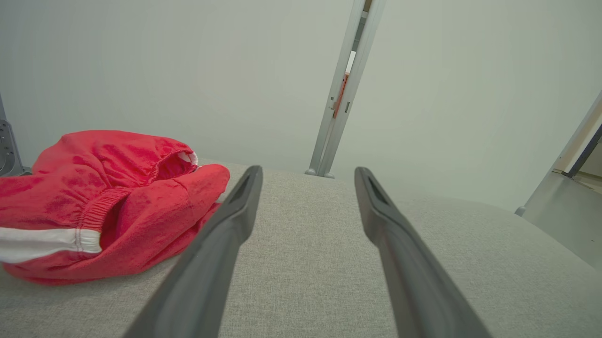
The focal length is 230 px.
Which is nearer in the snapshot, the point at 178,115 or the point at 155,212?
the point at 155,212

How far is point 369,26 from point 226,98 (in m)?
0.47

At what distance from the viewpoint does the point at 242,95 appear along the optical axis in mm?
701

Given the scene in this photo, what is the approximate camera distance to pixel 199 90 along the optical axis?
68.4 centimetres

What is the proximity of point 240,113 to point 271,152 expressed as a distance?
164 mm

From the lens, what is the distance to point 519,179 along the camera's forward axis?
935 mm

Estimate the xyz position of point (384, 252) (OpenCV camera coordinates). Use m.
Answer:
(0.027, 0.030, 0.074)

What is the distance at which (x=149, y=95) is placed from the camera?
0.67m

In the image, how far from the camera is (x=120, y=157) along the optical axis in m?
0.28

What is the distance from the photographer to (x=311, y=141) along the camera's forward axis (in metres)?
0.79

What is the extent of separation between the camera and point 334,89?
721 mm

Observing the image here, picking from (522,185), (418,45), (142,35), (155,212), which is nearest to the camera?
(155,212)

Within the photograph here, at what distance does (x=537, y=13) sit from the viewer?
0.67 m

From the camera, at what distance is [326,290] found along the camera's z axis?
25.3 cm

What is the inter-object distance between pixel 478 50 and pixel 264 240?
853 mm

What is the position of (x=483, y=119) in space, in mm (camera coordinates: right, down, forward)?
(645, -149, 804)

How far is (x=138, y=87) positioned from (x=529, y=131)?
1362 mm

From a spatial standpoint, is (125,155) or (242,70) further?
(242,70)

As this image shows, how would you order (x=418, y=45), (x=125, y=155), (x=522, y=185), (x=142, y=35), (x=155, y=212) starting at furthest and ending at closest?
(x=522, y=185) > (x=418, y=45) > (x=142, y=35) > (x=125, y=155) > (x=155, y=212)

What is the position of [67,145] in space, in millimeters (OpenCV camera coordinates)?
(-296, -20, 276)

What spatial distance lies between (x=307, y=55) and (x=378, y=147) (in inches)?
15.36

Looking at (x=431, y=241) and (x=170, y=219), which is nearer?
(x=170, y=219)

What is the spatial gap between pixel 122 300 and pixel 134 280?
0.02 metres
